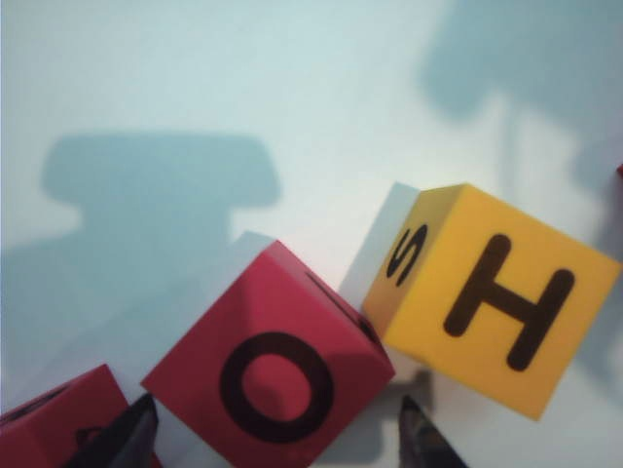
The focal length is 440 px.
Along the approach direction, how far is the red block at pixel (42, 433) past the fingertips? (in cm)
1.9 cm
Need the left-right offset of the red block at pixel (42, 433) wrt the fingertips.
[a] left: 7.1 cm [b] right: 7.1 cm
a
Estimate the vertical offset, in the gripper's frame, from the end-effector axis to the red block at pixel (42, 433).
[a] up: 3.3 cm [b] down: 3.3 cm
b
